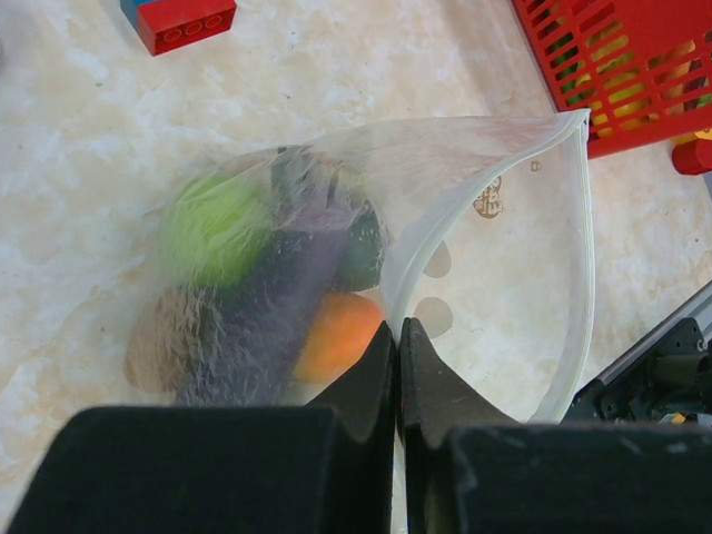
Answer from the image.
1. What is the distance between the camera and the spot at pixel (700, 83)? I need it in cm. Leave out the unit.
37.2
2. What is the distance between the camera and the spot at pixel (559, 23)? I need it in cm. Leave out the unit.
46.5
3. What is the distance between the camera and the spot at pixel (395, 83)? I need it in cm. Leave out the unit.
43.4
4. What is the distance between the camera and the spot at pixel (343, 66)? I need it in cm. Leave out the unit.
41.6
